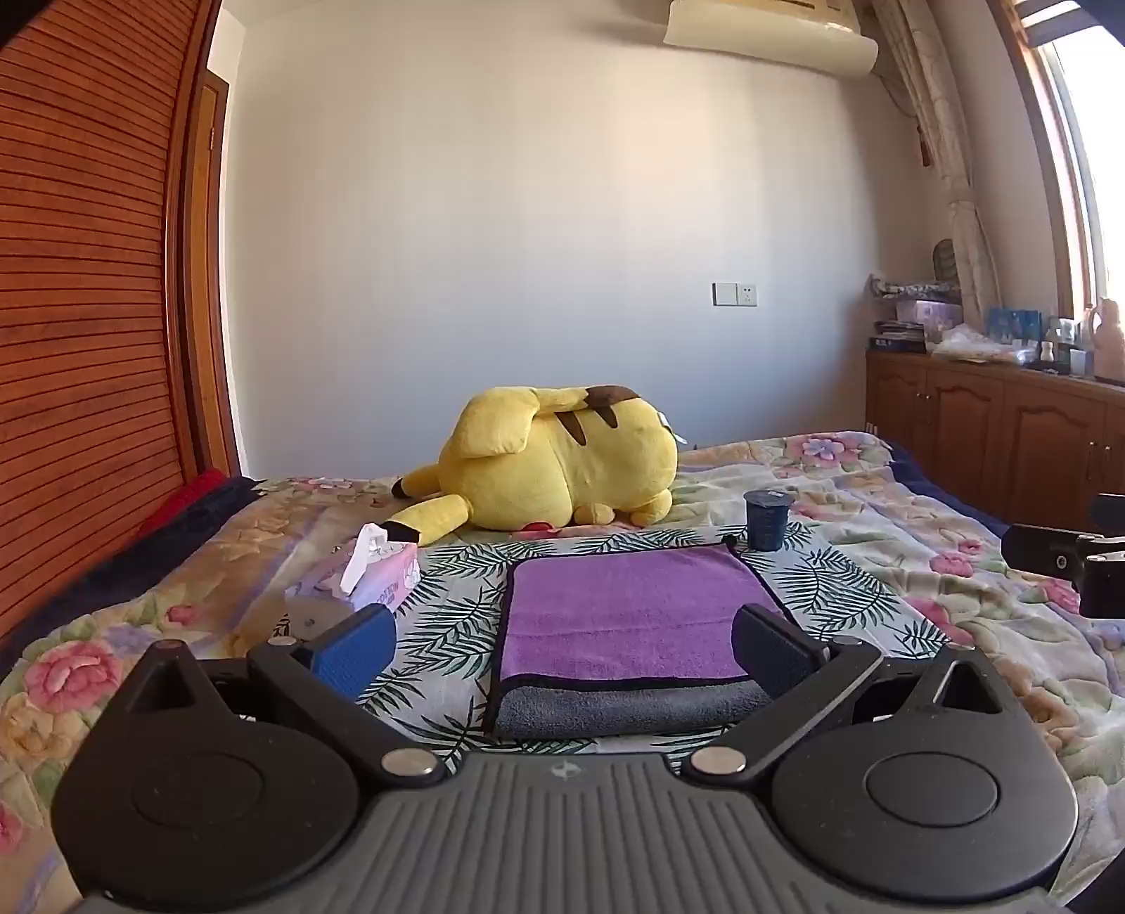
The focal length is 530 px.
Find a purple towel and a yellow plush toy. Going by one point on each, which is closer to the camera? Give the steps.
Purple towel: pixel (638, 626), depth ≈ 48.6 cm
Yellow plush toy: pixel (529, 455), depth ≈ 79.1 cm
Compare the depths: 48.6 < 79.1
Answer: purple towel
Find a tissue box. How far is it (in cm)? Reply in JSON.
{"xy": [318, 604], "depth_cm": 45.5}
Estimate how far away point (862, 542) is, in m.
0.690
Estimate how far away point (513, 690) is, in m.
0.362
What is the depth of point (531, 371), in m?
1.797
